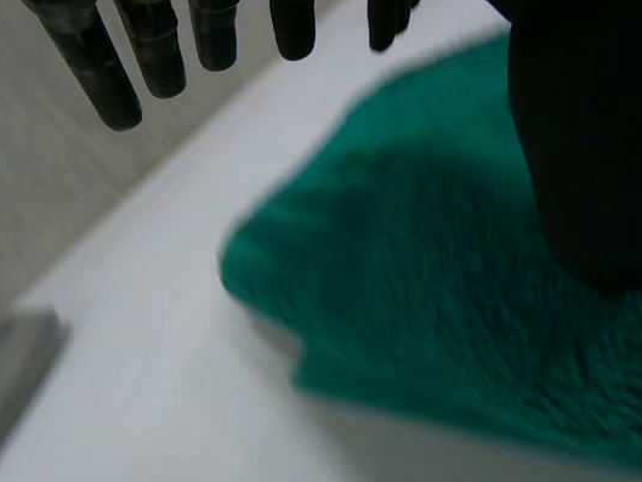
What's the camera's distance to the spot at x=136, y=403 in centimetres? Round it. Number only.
26
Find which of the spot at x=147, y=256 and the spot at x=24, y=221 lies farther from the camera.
spot at x=24, y=221
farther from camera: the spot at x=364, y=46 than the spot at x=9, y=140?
Nope.
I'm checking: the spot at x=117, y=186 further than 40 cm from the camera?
Yep.
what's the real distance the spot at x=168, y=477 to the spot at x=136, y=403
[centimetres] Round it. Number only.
6
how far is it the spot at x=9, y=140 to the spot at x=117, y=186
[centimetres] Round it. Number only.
14
